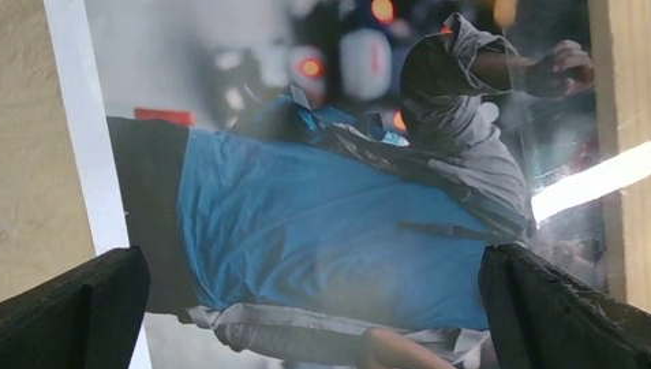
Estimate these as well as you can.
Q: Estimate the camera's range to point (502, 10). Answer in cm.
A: 20.5 centimeters
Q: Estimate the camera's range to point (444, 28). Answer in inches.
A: 8.3 inches
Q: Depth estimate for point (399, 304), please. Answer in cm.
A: 24.8 centimeters
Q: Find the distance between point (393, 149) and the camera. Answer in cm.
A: 22.7 centimeters
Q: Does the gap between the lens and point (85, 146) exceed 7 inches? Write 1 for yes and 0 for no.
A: 1
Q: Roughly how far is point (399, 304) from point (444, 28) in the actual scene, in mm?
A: 114 millimeters
